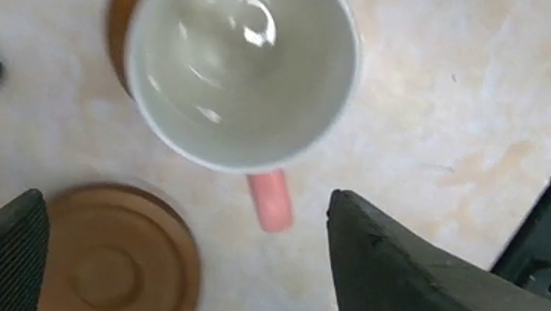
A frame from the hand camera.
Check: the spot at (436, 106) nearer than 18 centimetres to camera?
No

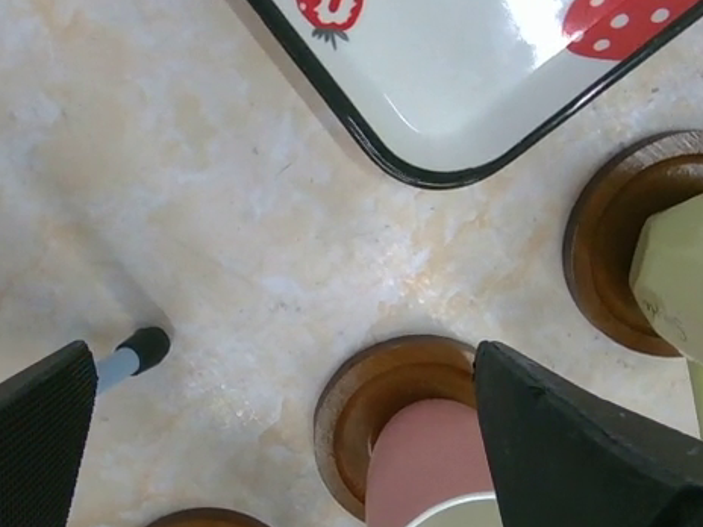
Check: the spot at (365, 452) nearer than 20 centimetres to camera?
No

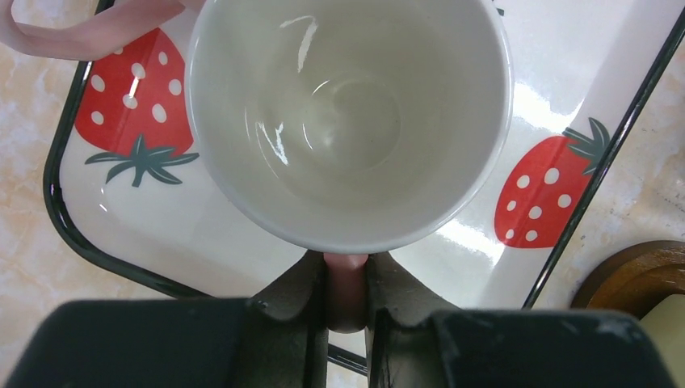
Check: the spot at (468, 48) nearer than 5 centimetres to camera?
No

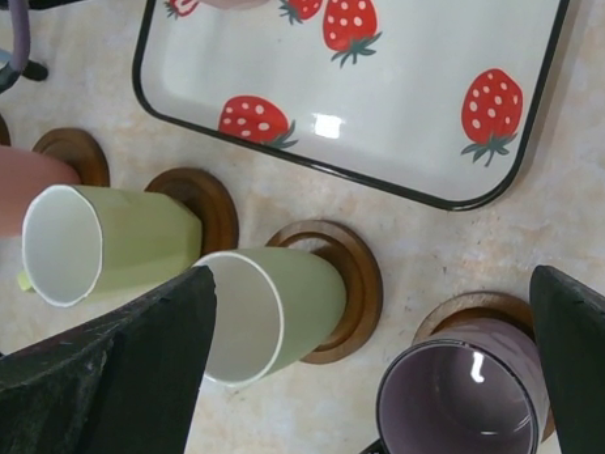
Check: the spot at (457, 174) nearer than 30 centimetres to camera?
No

